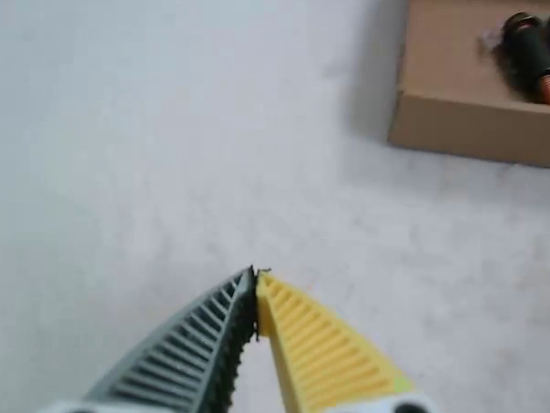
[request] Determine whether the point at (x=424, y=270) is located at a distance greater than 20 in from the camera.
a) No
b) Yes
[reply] a
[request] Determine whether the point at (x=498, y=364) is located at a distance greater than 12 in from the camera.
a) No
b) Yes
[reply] a
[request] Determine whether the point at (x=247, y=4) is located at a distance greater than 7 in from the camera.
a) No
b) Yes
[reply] b
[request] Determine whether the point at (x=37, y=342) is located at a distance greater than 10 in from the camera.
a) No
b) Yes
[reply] a
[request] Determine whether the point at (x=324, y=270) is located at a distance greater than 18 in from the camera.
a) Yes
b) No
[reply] b
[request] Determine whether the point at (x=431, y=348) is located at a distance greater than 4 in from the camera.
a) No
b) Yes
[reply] b
